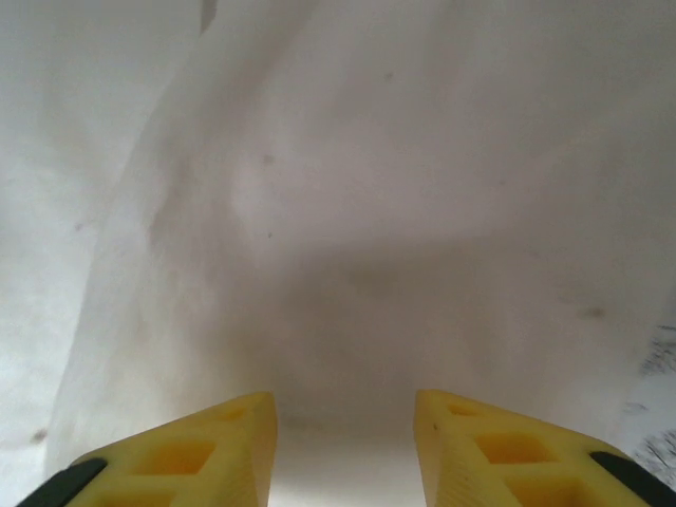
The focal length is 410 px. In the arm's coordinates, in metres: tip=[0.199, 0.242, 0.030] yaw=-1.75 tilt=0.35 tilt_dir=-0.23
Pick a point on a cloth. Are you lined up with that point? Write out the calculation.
Cloth: pixel (376, 201)
Spot straight below the gripper: (344, 383)
Offset right in the picture ≈ 0.009 m
Offset up in the picture ≈ 0.047 m
Picture right, in the arm's axes = (cos(yaw), sin(yaw)) = (cos(-1.75), sin(-1.75)) = (-0.178, -0.984)
Picture up, in the arm's axes = (-sin(yaw), cos(yaw)) = (0.984, -0.178)
Move = offset right × picture right + offset up × picture up = 0.009 × (-0.178, -0.984) + 0.047 × (0.984, -0.178) = (0.045, -0.017) m
New position = tip + move = (0.199, 0.242) + (0.045, -0.017) = (0.244, 0.225) m
Distance to move = √(0.045² + (-0.017)²) = 0.048 m
Lined up (within 0.02 m)? 0.048 ≥ 0.02, so no
